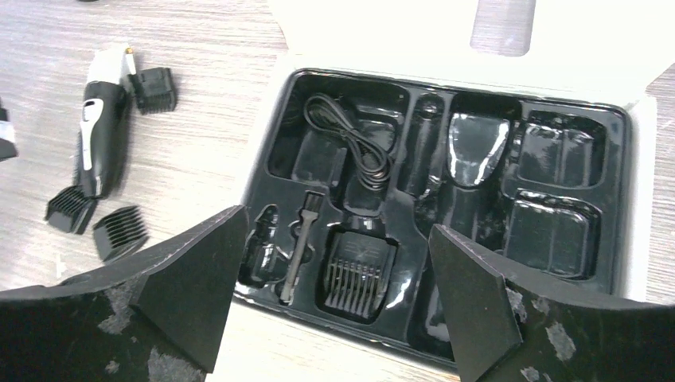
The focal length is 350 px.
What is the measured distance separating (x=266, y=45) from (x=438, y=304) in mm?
313

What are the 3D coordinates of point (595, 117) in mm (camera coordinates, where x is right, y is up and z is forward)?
(175, 51, 233)

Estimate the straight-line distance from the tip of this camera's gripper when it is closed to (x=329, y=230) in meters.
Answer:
0.103

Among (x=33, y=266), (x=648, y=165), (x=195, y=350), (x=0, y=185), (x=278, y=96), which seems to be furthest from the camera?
(x=0, y=185)

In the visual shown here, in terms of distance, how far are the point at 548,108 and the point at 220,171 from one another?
0.289 metres

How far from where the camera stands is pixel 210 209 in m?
0.336

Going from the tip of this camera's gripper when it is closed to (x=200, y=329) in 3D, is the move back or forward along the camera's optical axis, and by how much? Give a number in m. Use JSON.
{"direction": "back", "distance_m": 0.043}

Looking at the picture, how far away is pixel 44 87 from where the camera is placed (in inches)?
17.03

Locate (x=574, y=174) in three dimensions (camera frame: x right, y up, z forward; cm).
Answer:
(16.2, 1.2, 23.4)

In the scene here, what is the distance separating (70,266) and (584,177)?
0.470 meters

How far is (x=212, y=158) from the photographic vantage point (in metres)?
0.351

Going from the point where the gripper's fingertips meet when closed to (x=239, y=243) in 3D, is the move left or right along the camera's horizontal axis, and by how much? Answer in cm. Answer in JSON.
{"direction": "left", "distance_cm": 3.9}

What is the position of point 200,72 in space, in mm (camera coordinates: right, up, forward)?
(-156, 136, 385)

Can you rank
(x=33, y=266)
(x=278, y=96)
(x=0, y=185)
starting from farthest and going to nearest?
(x=0, y=185)
(x=33, y=266)
(x=278, y=96)

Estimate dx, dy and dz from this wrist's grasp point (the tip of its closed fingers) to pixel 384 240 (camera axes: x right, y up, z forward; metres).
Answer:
(0.035, -0.018, 0.096)

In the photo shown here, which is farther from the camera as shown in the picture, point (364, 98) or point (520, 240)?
point (364, 98)

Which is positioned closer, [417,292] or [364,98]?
[417,292]

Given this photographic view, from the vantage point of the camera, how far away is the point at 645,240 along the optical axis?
0.202 meters

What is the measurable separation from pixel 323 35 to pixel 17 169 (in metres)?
0.404

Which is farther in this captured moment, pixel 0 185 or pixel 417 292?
pixel 0 185

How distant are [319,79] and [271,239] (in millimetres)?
139

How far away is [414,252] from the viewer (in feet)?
0.769

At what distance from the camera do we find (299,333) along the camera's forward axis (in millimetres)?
287

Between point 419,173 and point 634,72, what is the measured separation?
0.148 meters

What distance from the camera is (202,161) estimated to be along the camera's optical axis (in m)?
0.352

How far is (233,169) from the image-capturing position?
34.3 cm

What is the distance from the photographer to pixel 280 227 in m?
0.259
